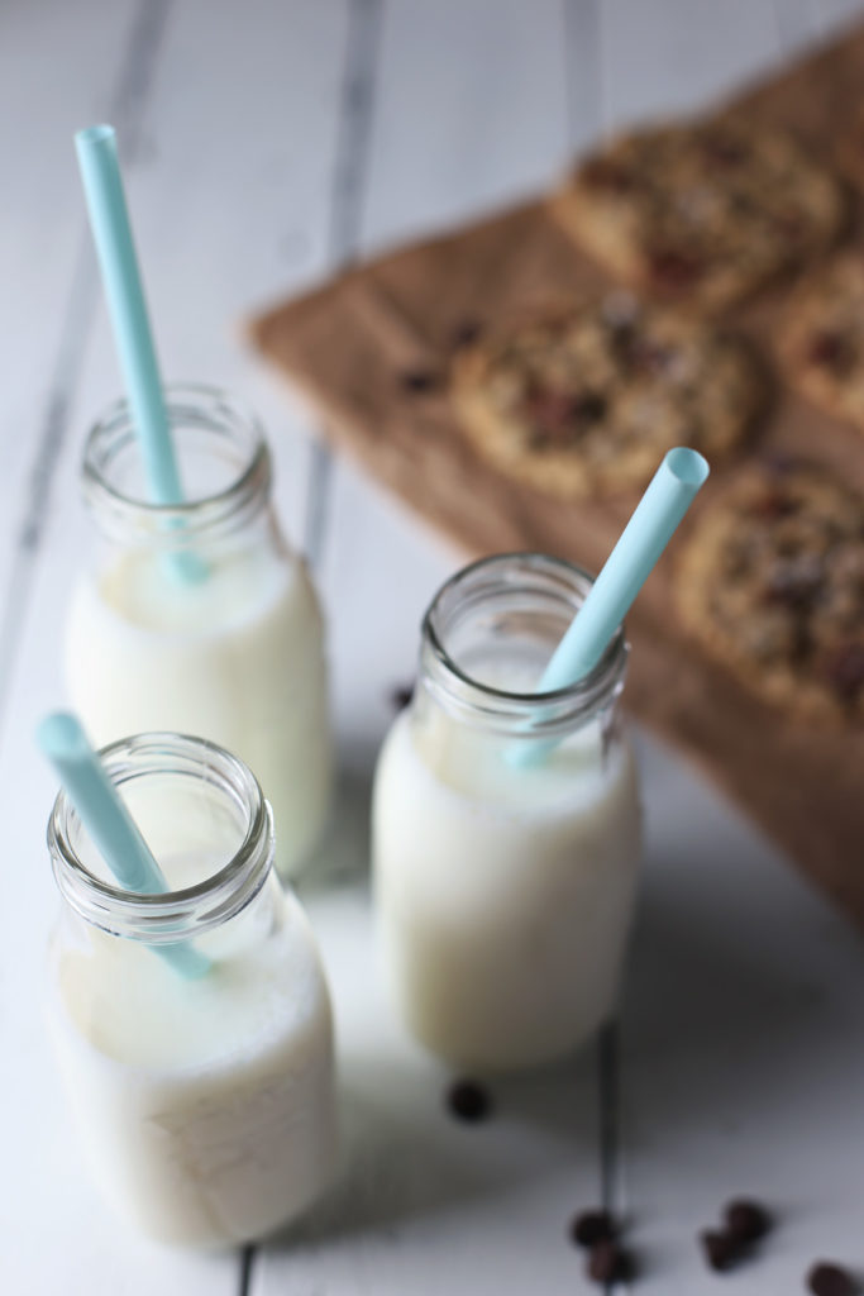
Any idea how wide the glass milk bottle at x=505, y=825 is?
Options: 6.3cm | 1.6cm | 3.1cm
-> 6.3cm
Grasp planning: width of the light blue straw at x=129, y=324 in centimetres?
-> 0.7cm.
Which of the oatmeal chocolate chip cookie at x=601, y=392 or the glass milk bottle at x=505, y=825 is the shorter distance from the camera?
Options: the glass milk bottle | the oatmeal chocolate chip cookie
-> the glass milk bottle
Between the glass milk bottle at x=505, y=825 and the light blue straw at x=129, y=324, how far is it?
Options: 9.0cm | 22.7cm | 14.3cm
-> 14.3cm
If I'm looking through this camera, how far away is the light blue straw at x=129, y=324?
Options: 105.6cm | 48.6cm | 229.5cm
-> 48.6cm
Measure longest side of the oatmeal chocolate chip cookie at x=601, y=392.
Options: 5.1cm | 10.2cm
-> 10.2cm
